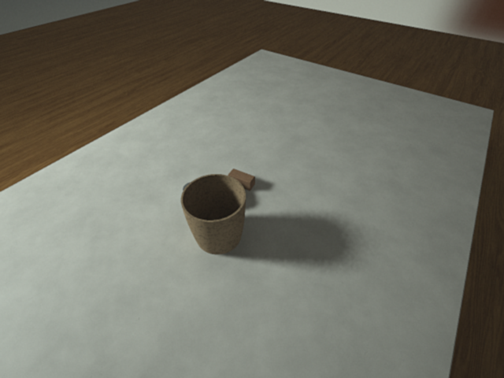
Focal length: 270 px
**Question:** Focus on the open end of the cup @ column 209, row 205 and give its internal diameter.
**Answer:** 3.6 inches.

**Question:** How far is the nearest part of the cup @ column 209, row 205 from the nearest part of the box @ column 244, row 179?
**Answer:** 3.0 inches.

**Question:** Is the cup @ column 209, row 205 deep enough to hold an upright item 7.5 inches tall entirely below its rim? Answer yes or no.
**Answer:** No.

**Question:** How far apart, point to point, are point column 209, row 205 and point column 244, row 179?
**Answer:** 3.9 inches.

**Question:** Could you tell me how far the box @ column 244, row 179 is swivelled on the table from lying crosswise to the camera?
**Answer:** 28 deg.

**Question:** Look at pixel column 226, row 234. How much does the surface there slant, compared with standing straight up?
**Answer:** 4 deg.

